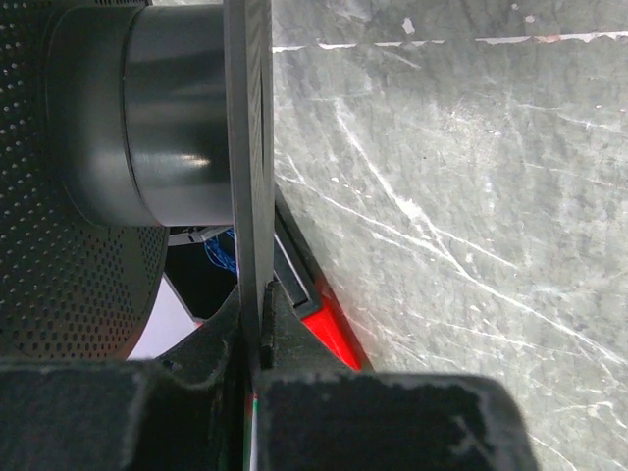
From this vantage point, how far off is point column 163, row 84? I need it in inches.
The camera is 5.6 in from point column 163, row 84.

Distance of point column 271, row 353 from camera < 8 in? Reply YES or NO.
YES

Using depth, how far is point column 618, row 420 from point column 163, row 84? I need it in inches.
The distance is about 14.3 in.

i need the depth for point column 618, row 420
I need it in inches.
Somewhere near 12.3 in.

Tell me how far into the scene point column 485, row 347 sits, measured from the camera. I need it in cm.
The depth is 34.9 cm.

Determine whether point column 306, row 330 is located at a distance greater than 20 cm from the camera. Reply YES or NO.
NO

